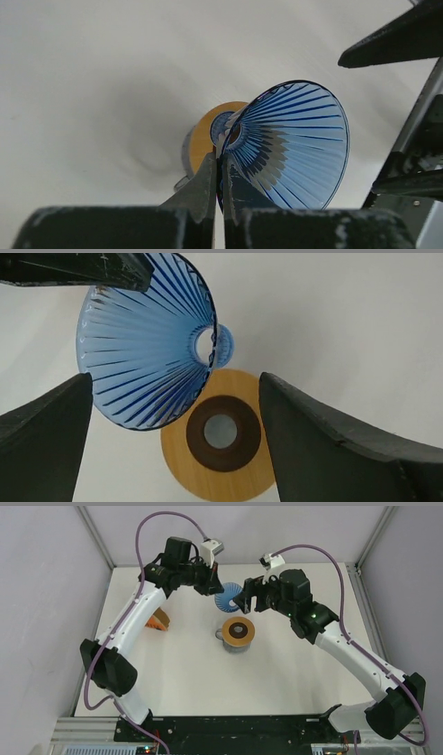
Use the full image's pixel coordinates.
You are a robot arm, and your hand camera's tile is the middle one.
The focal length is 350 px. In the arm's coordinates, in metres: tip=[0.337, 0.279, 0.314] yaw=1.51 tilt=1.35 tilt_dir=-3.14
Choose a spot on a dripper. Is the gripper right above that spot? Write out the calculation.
Dripper: at (146, 348)
Going straight down, the gripper lands at: (238, 446)
Gap right in the image ≈ -0.032 m
Gap up in the image ≈ 0.040 m
Image right, in the arm's axes = (cos(yaw), sin(yaw)) = (cos(1.51), sin(1.51)) = (0.061, 0.998)
Image up, in the arm's axes = (-sin(yaw), cos(yaw)) = (-0.998, 0.061)
Move = gap right × image right + gap up × image up = -0.032 × (0.061, 0.998) + 0.040 × (-0.998, 0.061) = (-0.042, -0.029) m
New position = tip + move = (0.337, 0.279) + (-0.042, -0.029) = (0.295, 0.250) m
Length of the move = √((-0.042)² + (-0.029)²) = 0.051 m
Lined up (within 0.02 m)? 0.051 ≥ 0.02, so no
